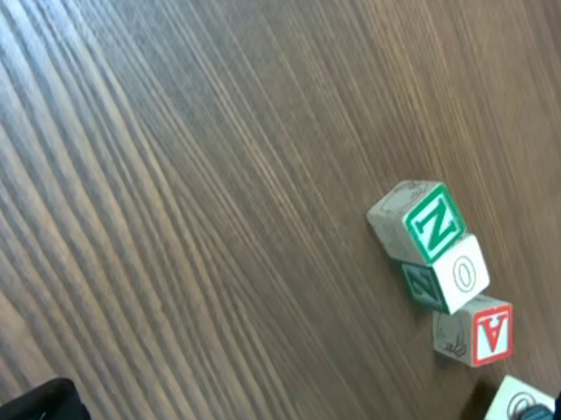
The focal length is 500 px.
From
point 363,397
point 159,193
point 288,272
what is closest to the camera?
point 159,193

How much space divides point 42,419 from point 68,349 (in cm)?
12.2

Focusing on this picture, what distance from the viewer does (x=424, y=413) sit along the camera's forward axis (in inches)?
10.77

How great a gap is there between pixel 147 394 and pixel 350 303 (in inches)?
4.01

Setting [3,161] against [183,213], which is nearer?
[3,161]

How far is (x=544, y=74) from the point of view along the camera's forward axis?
29.4cm

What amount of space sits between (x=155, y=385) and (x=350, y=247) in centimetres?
10.8

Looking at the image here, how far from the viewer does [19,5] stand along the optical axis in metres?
0.18

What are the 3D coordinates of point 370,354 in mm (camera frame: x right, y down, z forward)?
(47, 75, 256)

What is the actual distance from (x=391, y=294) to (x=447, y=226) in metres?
0.05

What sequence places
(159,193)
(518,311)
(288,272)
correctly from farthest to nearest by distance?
(518,311) → (288,272) → (159,193)

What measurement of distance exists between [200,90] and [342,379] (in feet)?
0.50

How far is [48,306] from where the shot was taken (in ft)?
0.64

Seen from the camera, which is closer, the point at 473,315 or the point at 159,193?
the point at 159,193

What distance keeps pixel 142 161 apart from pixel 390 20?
137mm

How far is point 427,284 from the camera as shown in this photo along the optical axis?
242 millimetres

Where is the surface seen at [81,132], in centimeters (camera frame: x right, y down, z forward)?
(-7.4, -2.9, 19.5)

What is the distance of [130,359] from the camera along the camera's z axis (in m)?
0.21

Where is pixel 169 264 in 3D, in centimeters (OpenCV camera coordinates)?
(-4.5, 2.3, 21.1)

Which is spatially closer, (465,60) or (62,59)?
(62,59)

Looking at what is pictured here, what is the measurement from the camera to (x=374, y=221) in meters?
0.24

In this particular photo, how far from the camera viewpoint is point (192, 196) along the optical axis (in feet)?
0.70

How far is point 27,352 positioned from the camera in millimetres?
193
